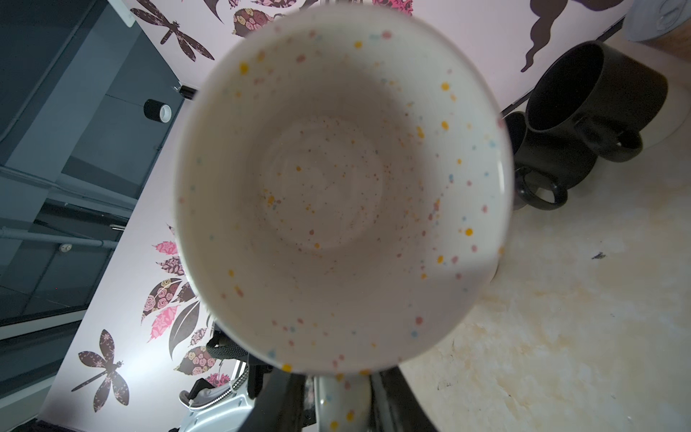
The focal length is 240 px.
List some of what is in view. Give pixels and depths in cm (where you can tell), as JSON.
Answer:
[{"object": "bowl", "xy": [343, 186]}, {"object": "handle", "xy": [343, 407], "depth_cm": 7.4}]

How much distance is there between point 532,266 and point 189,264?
43.8 centimetres

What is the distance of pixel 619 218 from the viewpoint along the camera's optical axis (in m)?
0.263

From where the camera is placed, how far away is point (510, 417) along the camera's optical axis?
0.319 m

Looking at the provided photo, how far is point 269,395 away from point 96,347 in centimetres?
100.0

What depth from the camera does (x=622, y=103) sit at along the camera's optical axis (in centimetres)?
22.8

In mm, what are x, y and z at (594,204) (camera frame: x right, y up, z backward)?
(312, 0, -291)

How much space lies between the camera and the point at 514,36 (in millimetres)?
423

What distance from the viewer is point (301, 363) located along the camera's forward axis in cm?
6.3

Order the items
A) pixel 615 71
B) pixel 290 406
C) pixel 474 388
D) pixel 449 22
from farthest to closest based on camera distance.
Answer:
pixel 449 22, pixel 474 388, pixel 615 71, pixel 290 406

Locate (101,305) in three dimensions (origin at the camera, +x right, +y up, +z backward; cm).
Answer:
(-70.7, -28.6, -73.1)

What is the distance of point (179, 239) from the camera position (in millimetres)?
62

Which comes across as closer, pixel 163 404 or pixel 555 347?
pixel 555 347

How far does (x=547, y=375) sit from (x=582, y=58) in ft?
1.110

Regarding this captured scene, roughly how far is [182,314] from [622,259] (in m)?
0.957

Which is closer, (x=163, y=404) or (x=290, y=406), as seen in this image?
(x=290, y=406)

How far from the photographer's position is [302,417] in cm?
7.7

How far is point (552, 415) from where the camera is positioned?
272 mm
